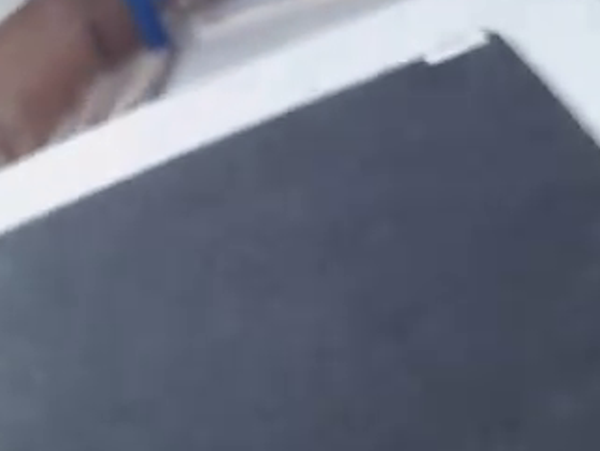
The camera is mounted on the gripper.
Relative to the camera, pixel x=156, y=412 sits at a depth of 0.71 m.
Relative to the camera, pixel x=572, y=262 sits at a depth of 0.69 m.
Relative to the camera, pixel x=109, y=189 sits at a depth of 1.00 m.
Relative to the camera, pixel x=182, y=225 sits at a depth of 0.90 m.
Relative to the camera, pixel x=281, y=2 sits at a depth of 3.11 m.
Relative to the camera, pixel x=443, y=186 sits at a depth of 0.81 m.
